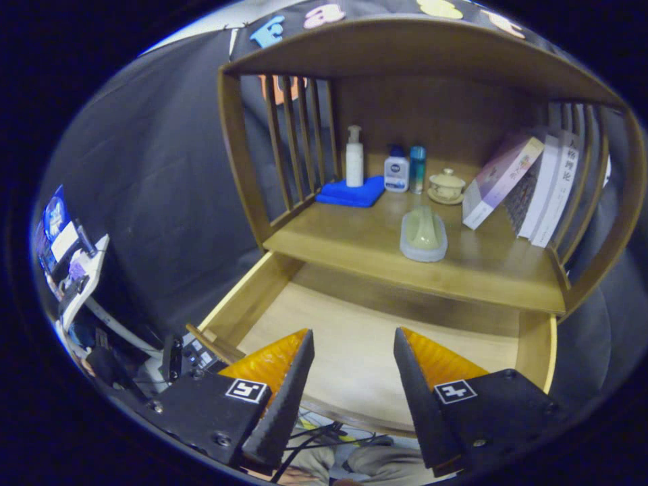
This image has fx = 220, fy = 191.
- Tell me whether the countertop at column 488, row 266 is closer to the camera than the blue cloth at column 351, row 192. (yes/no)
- Yes.
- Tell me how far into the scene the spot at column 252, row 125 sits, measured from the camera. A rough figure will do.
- 37 inches.
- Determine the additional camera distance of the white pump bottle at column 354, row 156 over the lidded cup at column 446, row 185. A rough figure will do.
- 4 inches.
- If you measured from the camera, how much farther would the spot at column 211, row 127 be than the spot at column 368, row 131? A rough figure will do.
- 16 inches.
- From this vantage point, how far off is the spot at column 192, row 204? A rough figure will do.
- 39 inches.
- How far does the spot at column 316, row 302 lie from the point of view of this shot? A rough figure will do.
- 16 inches.
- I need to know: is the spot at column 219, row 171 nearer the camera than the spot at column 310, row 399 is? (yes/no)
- No.
